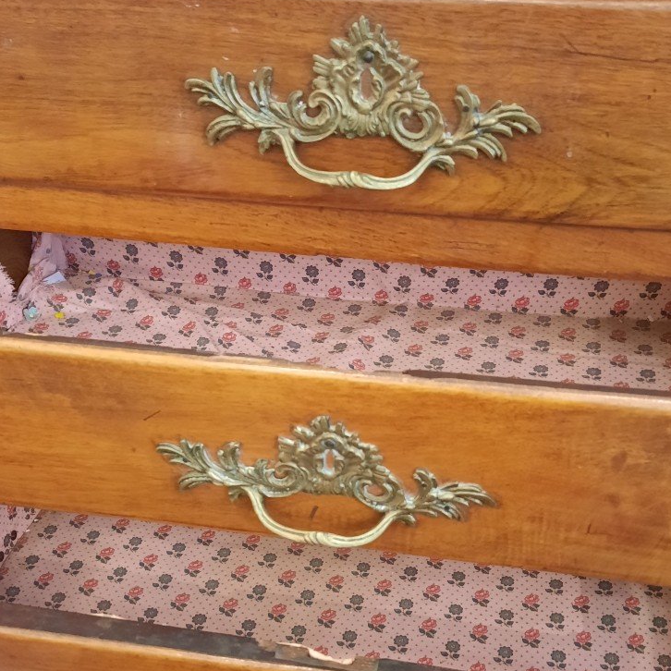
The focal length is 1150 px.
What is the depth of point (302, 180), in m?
0.598
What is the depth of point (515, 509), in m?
0.618
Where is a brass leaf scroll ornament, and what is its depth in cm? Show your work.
Pixel: (361, 110)
Opposite edges: (188, 87), (537, 127)
Apparent span = sqrt((537 - 188)^2 + (127 - 87)^2) = 351 px
Real span: about 17.3 cm
Depth = focal length * real span / apparent span = 1150 * 17.3 / 351 = 56.7 cm
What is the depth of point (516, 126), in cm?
56.1
